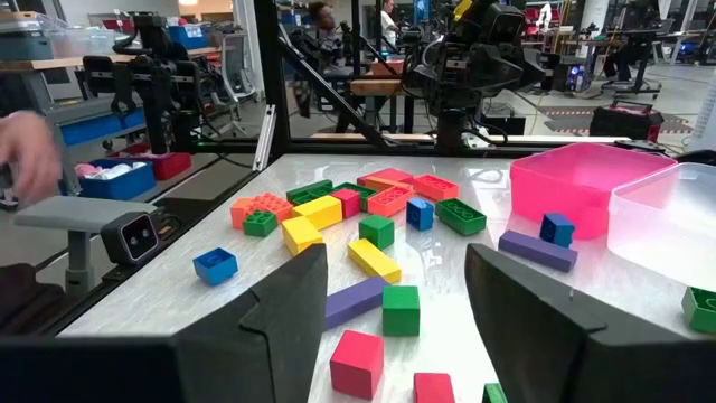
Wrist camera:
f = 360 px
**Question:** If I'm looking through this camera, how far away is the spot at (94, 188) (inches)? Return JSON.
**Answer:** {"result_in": 95.2}

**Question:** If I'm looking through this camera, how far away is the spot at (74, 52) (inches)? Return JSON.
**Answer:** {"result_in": 75.6}

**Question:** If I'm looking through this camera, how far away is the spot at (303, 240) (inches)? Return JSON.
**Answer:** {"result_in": 15.2}

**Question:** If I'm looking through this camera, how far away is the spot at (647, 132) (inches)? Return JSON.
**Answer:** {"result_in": 107.3}

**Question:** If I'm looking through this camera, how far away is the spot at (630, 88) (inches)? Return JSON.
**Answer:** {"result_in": 151.1}

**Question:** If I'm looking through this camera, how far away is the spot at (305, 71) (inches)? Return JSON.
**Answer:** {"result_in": 29.5}

